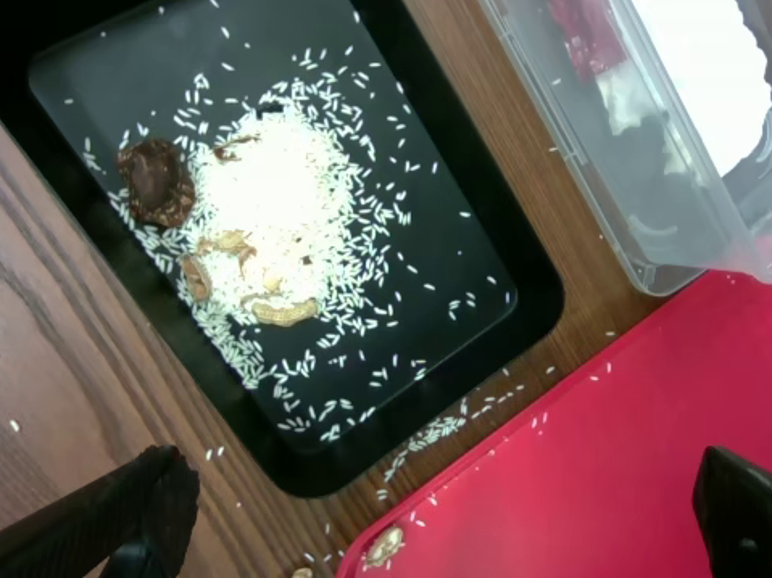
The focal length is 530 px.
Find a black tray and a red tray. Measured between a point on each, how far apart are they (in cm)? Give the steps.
Black tray: at (34, 53), depth: about 25.0 cm
Red tray: at (561, 503), depth: about 34.7 cm
Offset in the image plane: about 37.7 cm
Depth offset = 34.7 - 25.0 = 9.7 cm
Straight-line distance = sqrt(offset in the image plane^2 + depth offset^2) = sqrt(37.7^2 + 9.7^2) = 38.9 cm
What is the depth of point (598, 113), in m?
0.34
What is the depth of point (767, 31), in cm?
36.6
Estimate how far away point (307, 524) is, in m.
0.30
